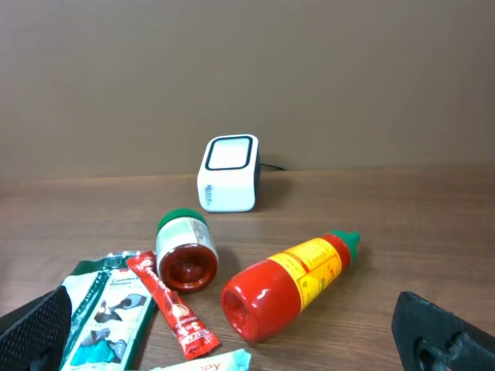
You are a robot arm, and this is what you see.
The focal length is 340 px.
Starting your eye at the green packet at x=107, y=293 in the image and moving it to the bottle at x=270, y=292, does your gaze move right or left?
right
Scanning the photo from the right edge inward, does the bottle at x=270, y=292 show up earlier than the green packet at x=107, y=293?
yes
